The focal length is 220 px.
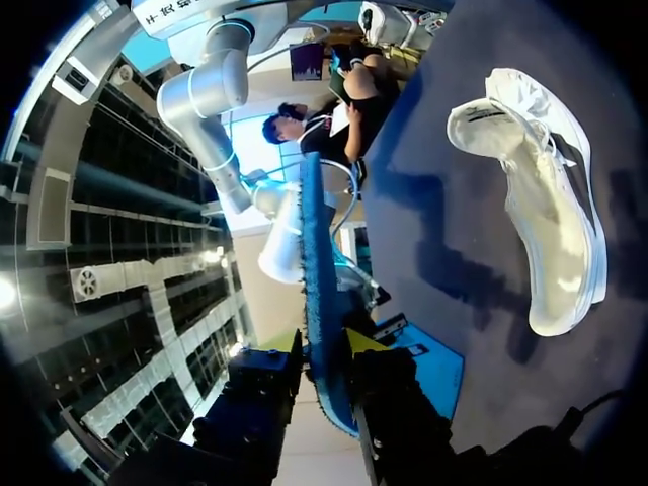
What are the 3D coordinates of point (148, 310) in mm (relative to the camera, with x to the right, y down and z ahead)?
(-3961, 1422, 3530)

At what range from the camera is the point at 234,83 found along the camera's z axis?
276 mm

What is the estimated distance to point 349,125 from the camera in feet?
3.611

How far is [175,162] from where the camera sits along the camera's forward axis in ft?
15.086

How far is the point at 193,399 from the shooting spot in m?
3.693

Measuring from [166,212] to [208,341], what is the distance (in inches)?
147.85

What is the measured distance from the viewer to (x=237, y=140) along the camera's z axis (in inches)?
60.49

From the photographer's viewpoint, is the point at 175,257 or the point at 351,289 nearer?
the point at 351,289

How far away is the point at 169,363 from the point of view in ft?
11.334

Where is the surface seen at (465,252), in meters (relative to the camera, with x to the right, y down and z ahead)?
(0.268, 0.009, 0.338)

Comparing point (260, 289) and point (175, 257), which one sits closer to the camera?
point (260, 289)

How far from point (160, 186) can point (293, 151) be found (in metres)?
4.332

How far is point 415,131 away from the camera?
42.4cm

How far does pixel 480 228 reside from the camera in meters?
0.287

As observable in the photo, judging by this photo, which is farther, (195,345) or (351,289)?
(195,345)

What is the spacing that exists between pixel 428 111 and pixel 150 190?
17.241ft

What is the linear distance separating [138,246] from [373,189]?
5083 mm

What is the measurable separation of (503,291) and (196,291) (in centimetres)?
647.0

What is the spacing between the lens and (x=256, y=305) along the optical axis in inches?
96.44

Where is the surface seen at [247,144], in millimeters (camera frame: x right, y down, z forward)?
(-628, -873, 1577)

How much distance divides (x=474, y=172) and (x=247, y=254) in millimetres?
2305

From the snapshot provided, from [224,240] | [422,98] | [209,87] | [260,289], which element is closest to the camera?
[209,87]

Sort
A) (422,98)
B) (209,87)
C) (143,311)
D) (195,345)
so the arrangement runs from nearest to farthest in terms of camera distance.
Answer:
(209,87) < (422,98) < (143,311) < (195,345)
